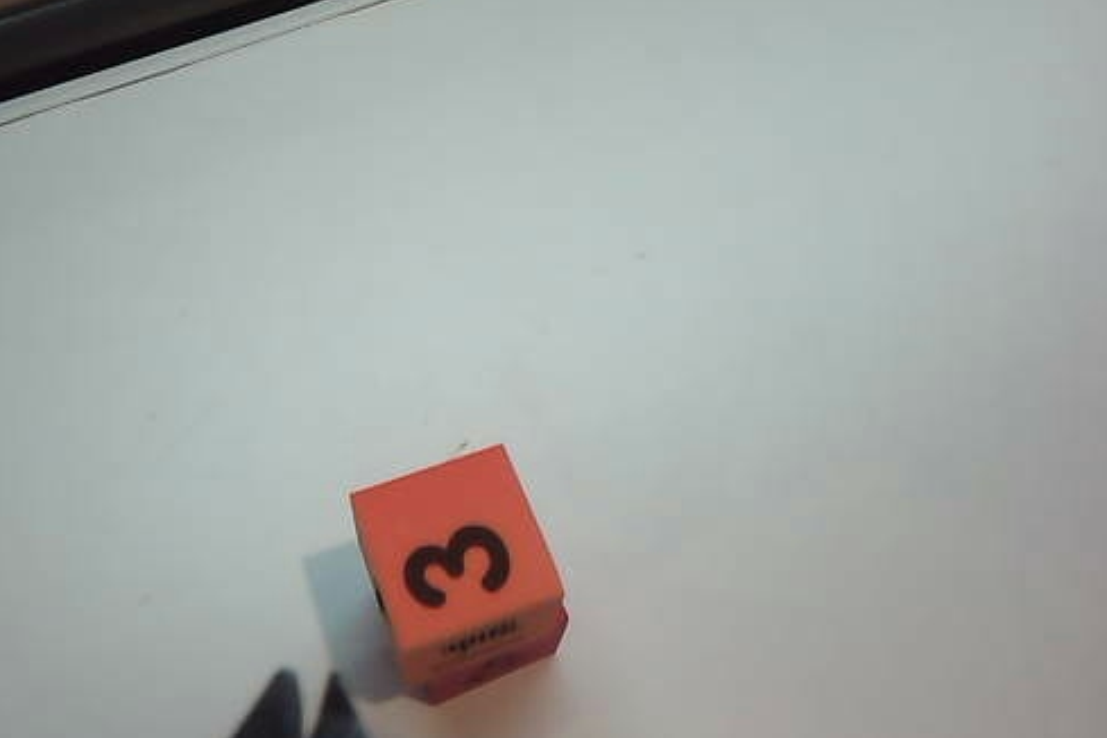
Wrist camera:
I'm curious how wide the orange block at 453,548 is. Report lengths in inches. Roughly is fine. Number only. 2
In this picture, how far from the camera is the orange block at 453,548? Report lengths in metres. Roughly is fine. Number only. 0.30
